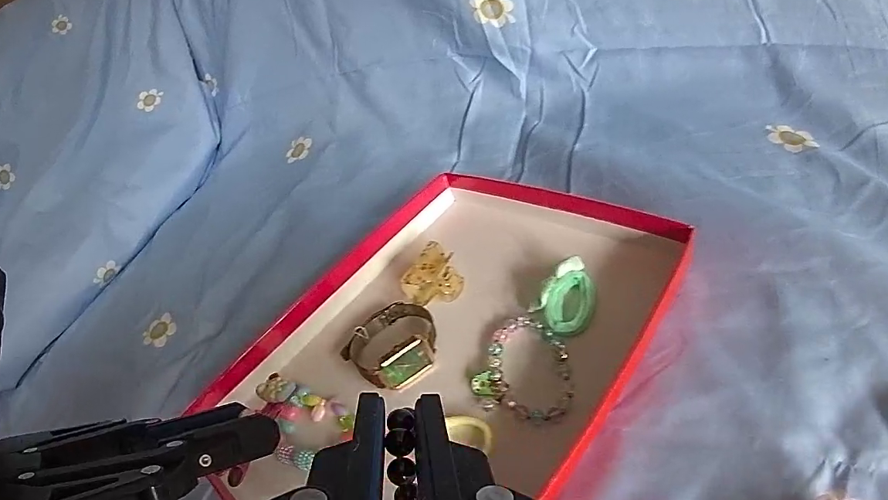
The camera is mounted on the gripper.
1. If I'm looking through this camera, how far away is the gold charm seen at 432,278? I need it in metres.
Maybe 0.306 metres.
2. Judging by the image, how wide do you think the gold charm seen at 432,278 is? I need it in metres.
Approximately 0.036 metres.
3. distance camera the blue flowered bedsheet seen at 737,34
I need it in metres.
The camera is 0.315 metres from the blue flowered bedsheet seen at 737,34.
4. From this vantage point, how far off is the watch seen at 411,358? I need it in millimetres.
Roughly 273 millimetres from the viewpoint.
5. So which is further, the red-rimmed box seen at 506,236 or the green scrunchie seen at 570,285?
That would be the red-rimmed box.
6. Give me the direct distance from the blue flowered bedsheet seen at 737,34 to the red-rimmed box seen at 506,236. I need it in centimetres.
About 31.7 centimetres, straight-line.
